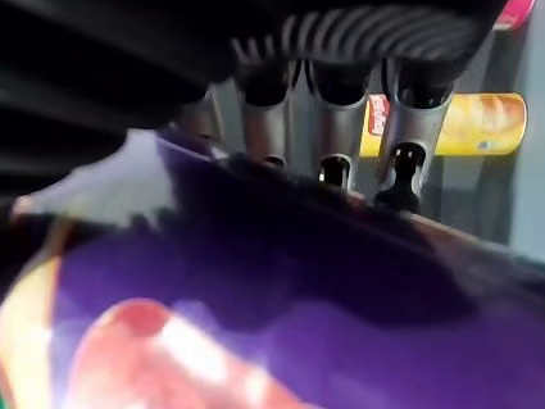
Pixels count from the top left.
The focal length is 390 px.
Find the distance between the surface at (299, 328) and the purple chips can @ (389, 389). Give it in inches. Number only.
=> 0.6
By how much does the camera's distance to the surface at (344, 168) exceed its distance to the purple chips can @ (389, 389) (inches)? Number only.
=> 3.6
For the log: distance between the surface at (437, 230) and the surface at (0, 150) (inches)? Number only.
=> 3.0
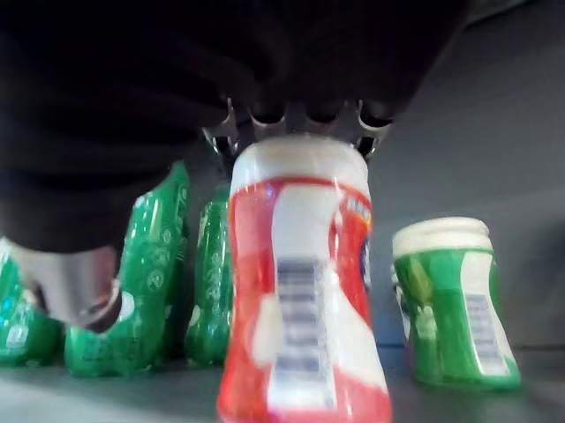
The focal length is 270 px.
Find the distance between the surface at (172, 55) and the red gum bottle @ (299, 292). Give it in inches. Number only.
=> 2.3
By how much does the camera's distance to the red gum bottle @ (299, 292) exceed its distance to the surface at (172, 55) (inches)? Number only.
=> 0.9
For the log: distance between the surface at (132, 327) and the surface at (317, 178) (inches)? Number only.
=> 7.3
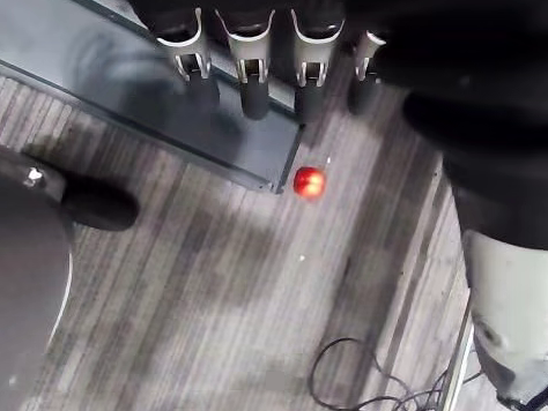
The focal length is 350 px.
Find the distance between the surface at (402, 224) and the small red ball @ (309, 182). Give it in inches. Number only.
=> 11.8
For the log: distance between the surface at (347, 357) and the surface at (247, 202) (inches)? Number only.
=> 16.6
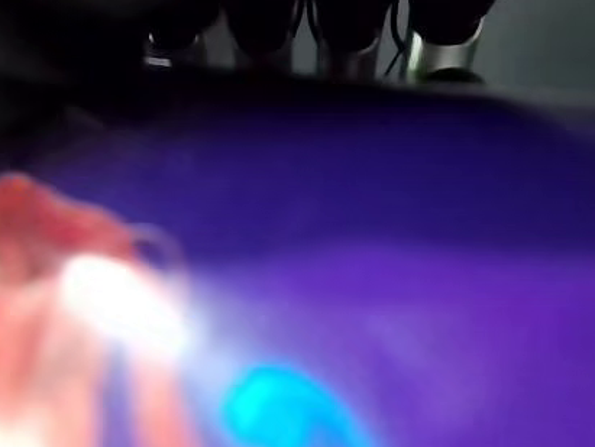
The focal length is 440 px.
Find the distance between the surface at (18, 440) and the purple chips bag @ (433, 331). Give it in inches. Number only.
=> 2.4
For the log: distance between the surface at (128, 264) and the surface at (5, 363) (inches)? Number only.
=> 0.9
